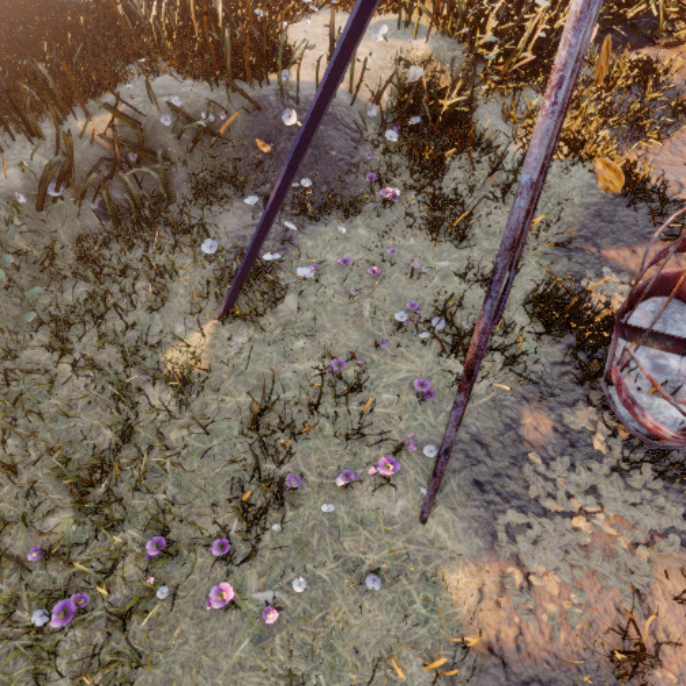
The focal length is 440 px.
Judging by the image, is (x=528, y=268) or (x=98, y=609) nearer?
(x=98, y=609)

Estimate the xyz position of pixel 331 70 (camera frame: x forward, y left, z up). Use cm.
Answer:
(309, 8, 183)

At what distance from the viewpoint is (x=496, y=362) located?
5324 mm

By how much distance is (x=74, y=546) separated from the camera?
396 centimetres

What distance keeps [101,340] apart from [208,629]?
149 inches

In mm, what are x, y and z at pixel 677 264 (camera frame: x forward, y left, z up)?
(6300, -4693, 1078)

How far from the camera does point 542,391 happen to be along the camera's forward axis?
5.13 metres

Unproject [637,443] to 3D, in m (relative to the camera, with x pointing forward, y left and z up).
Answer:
(4.73, -3.21, -1.10)

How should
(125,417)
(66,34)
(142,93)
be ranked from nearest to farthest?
(125,417) < (142,93) < (66,34)

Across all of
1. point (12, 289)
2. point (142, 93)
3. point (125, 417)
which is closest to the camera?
point (125, 417)

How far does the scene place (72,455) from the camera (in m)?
4.73

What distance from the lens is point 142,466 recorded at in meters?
4.28

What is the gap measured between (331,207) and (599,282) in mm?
4394

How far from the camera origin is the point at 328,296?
628 cm

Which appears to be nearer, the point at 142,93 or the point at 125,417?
the point at 125,417

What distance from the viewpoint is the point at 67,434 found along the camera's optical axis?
4914mm

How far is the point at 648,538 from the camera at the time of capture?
4.02m

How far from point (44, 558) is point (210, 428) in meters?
1.94

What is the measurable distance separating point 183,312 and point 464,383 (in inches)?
178

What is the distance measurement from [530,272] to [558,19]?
8320mm

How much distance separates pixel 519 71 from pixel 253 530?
10058 mm

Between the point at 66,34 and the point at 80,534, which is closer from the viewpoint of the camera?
the point at 80,534

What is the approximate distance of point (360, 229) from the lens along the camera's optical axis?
24.2ft
